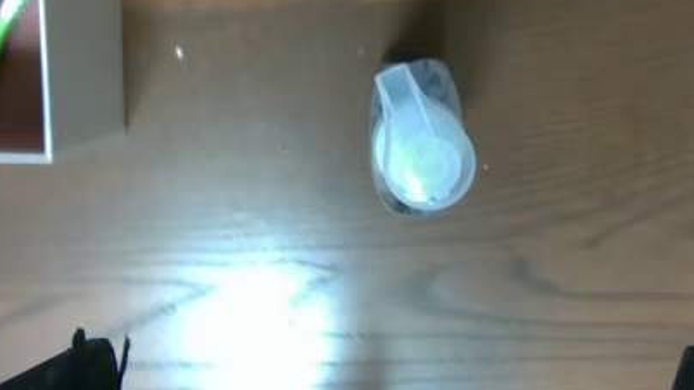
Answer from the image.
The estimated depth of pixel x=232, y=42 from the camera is 36.3 centimetres.
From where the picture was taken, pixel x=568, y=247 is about 38.8 centimetres away.
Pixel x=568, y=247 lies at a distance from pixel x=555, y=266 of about 1.7 centimetres.
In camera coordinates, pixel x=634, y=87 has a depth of 35.9 centimetres.
